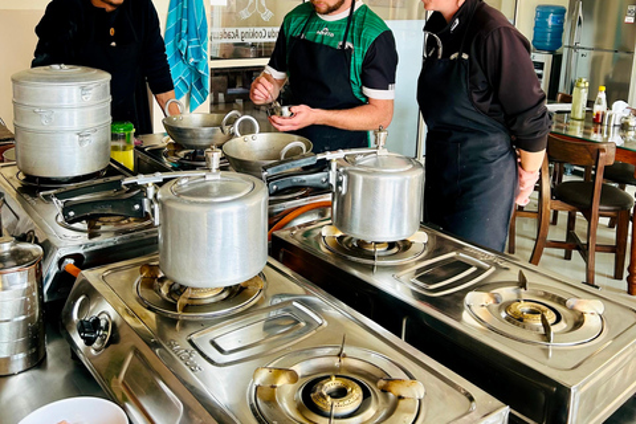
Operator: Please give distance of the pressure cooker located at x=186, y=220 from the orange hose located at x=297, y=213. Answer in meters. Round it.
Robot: 0.7 meters
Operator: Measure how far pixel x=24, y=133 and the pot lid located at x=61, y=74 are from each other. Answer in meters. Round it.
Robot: 0.2 meters
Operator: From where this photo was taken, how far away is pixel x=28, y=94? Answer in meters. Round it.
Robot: 2.8 meters
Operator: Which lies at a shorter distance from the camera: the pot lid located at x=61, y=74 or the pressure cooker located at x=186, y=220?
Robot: the pressure cooker
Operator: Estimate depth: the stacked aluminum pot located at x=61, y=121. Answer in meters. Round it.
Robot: 2.8 meters
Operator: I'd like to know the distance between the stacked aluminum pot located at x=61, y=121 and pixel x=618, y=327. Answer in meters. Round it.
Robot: 1.5 meters
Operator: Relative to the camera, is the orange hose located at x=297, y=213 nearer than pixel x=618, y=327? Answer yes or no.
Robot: no
